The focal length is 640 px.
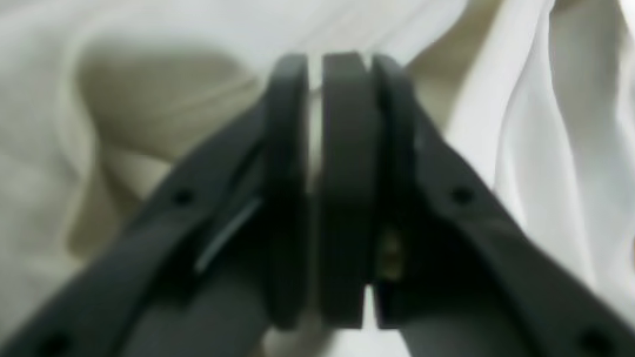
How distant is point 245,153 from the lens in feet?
0.315

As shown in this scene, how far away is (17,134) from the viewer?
0.140 meters

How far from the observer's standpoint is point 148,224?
82 mm

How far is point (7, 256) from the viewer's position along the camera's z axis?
13.8 centimetres

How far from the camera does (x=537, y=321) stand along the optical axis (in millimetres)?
66

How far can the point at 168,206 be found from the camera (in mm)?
86

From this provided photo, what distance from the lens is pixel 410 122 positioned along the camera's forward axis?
0.099 m

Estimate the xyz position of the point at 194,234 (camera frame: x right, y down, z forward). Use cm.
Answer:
(-1.5, 0.7, 8.1)

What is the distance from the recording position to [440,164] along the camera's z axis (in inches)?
3.66

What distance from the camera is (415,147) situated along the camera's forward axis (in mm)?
96
